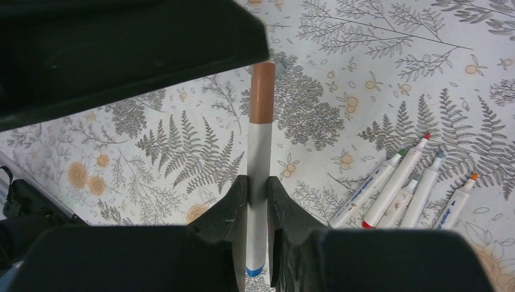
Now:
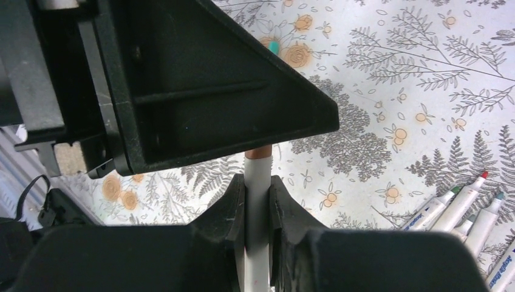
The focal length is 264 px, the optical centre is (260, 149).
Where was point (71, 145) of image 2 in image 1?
out of view
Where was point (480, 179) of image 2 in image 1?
[423, 140]
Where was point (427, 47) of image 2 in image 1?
[374, 15]
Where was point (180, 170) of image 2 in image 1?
[145, 152]
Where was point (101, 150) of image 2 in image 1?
moved
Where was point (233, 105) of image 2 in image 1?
moved
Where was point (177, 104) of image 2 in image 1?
moved
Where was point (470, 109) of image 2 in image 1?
[414, 75]
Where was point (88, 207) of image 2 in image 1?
[55, 196]
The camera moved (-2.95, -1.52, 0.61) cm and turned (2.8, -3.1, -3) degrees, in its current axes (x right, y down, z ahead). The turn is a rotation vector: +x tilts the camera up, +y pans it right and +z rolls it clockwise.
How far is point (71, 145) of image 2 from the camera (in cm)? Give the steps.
Same point in image 1: out of view, so can't triangulate
Depth ≈ 6.9 cm
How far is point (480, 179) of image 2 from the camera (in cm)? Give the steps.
Same point in image 1: (423, 140)
Lens distortion: small
Corrected for the turn = (423, 140) rotated by (-2.8, 3.1, 3) degrees = (443, 162)
Parallax in x = 443 - 480 = -37 px
Pixels from centre = 443 - 260 = 183 px
Depth = (focal length * move right - pixels from centre * move ahead) / parallax = (264 * (-2.95) - 183 * 0.61) / (-37) = (-778.8 - 111.63) / (-37) = -890.43 / (-37) = 24.1 cm
